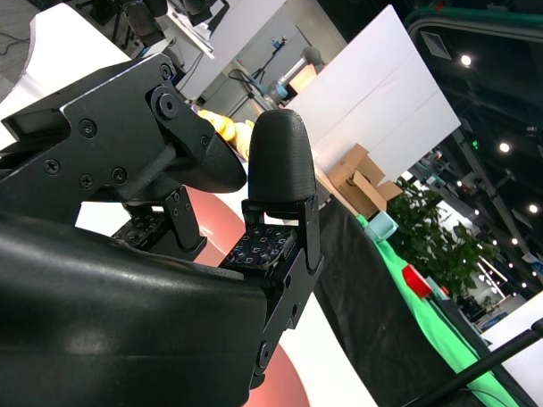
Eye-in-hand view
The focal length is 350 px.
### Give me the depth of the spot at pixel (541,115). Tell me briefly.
Looks like 12.9 ft.

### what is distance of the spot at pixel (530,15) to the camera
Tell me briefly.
The spot at pixel (530,15) sits about 9.7 ft away.

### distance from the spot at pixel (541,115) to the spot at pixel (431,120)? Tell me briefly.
That's roughly 7.7 ft.

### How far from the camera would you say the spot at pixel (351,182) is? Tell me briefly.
Roughly 7.6 ft.

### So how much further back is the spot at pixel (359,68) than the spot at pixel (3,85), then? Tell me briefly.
2.2 ft behind.

